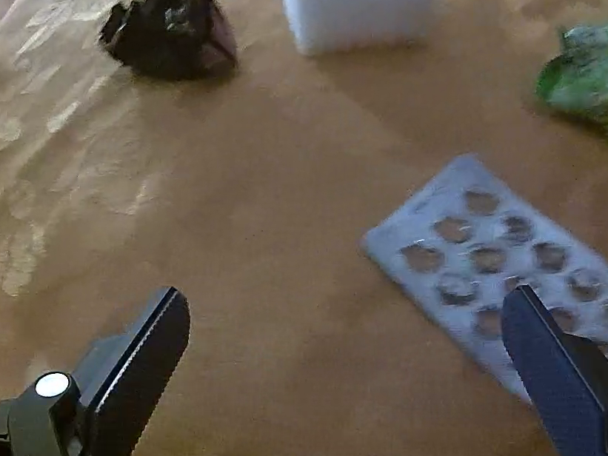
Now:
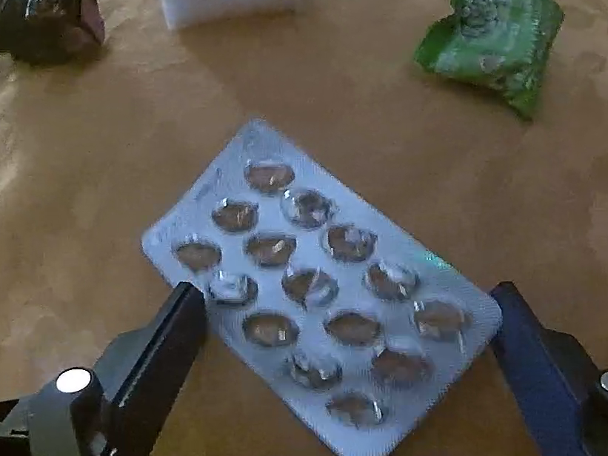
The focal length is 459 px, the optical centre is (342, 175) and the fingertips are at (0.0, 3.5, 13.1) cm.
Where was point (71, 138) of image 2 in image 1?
[216, 152]
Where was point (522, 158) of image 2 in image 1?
out of view
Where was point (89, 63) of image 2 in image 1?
[220, 81]
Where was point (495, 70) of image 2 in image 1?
[600, 105]
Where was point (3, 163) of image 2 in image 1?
[139, 174]
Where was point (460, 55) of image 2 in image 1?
[572, 91]
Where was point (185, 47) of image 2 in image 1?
[321, 72]
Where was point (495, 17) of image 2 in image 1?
[596, 57]
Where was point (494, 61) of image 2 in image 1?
[600, 97]
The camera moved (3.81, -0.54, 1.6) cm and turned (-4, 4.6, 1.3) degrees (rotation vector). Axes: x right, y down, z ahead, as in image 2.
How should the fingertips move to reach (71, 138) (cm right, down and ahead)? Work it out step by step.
Match in image 1: (216, 152)
Lens distortion: too large to triangulate
Depth by eye ≈ 14.6 cm
Right of the camera ≈ -9.9 cm
Down from the camera ≈ -1.4 cm
Offset = (right, down, depth) - fingertips = (-9.9, -1.4, 14.6) - (0.0, 3.5, 13.1) = (-9.9, -4.9, 1.5) cm
If I closed now, would that point be between the fingertips? no
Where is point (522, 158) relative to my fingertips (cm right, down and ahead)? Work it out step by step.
Match in image 1: out of view, so can't triangulate
Depth by eye ≈ 15.5 cm
Right of the camera ≈ 6.4 cm
Down from the camera ≈ -0.6 cm
Offset = (right, down, depth) - fingertips = (6.4, -0.6, 15.5) - (0.0, 3.5, 13.1) = (6.4, -4.1, 2.4) cm
If I closed now, would that point be between the fingertips? no
